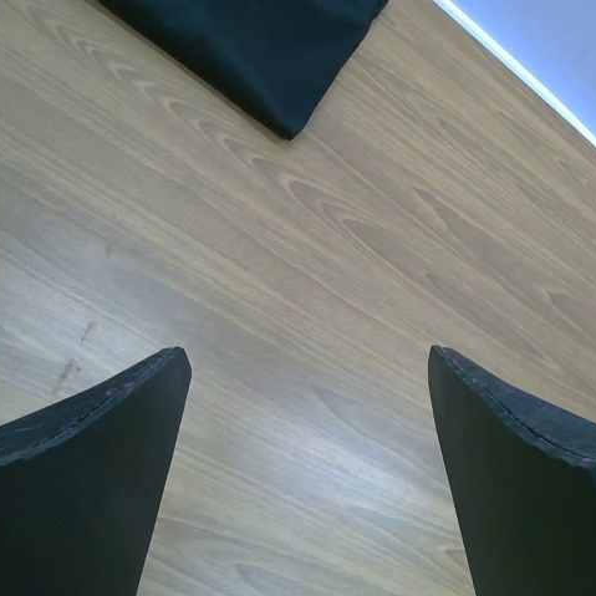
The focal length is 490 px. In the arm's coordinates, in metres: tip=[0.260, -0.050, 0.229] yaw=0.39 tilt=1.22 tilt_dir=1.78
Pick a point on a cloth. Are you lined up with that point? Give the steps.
Cloth: at (271, 55)
Going straight down, the gripper lands at: (185, 412)
Error right in the picture ~ 0.041 m
Error up in the picture ~ 0.287 m
Picture right, in the arm's axes = (cos(yaw), sin(yaw)) = (cos(0.39), sin(0.39)) = (0.925, 0.380)
Picture up, in the arm's axes = (-sin(yaw), cos(yaw)) = (-0.380, 0.925)
Move = error right * picture right + error up * picture up = 0.041 * (0.925, 0.380) + 0.287 * (-0.380, 0.925) = (-0.071, 0.281) m
Goal = tip + move = (0.260, -0.050) + (-0.071, 0.281) = (0.189, 0.231) m
Distance to move = sqrt((-0.071)**2 + 0.281**2) = 0.290 m
Lined up (within 0.02 m)? 0.290 >= 0.02, so no
